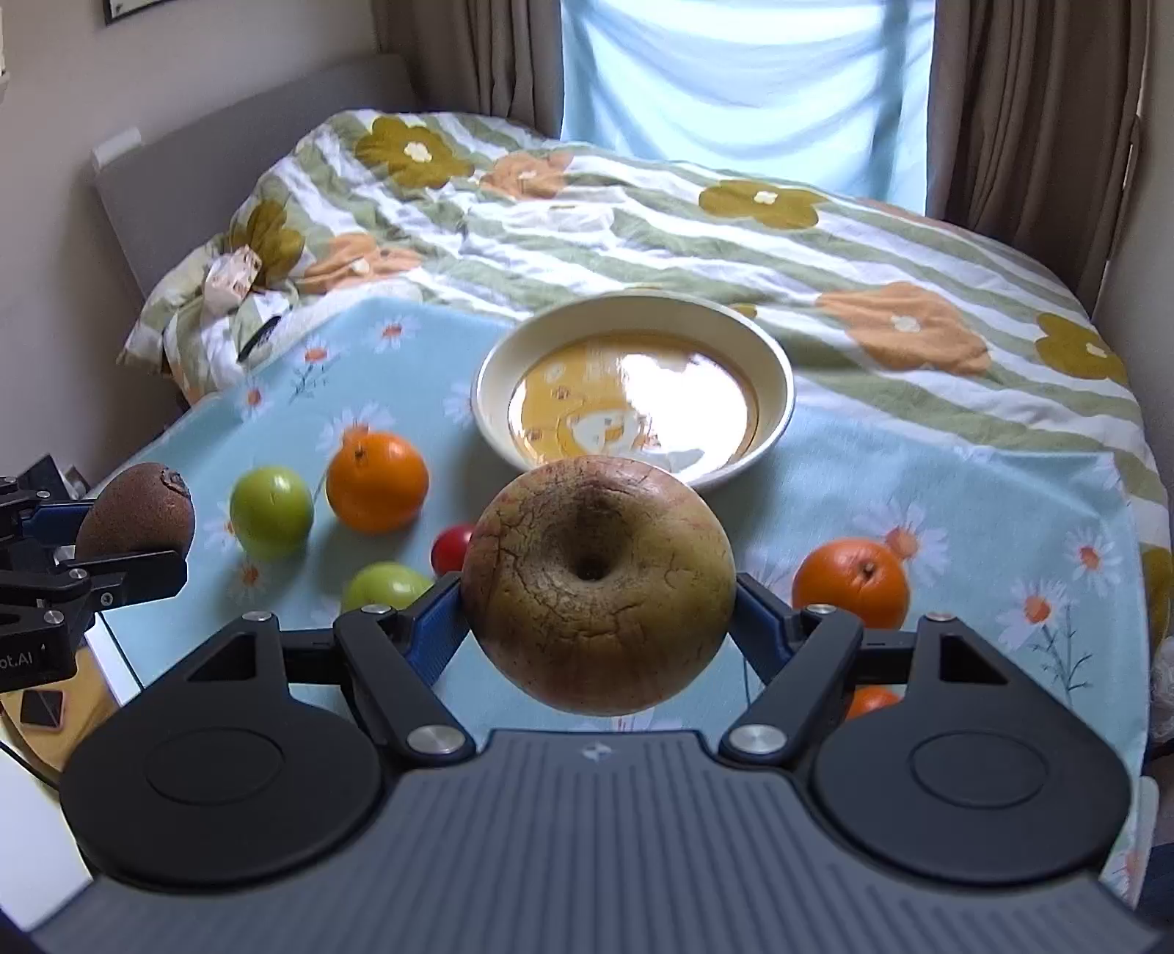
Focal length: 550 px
Prompt: Toward the brown kiwi: must the wrinkled brown apple shift left or right in the frame?
Response: Left

Prompt: How do I get the wrinkled brown apple at pixel (596, 577) to the location of the cream bowl at pixel (731, 339)? Answer in camera directions: left/right, up/down, forward/back. Answer in centimeters.
Response: Right 9.8 cm; up 10.8 cm; forward 25.9 cm

Prompt: Tell me whether the cream bowl at pixel (731, 339) needs to go down or up in the image to reach the brown kiwi.
Response: Down

Prompt: Would a robot that picked up the cream bowl at pixel (731, 339) and carried it to the brown kiwi need to move it farther from the camera or closer to the camera?
Response: Closer

Prompt: Is the wrinkled brown apple too big across to fit between gripper fingers set to 13 cm? True or false?
Response: False

